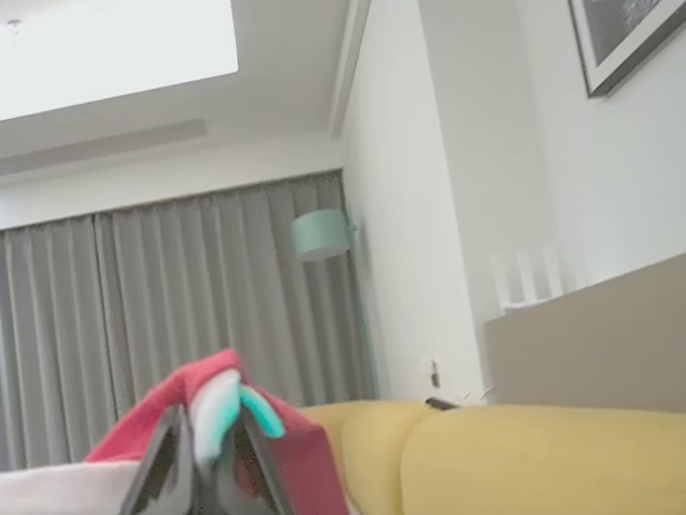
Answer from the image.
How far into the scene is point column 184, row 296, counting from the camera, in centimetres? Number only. 367.2
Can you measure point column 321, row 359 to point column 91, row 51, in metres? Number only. 2.023
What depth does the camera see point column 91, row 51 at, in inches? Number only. 109.2
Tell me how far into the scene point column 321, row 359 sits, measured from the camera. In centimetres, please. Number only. 366.5
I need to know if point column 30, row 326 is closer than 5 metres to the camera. Yes.
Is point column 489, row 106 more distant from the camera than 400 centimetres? No.
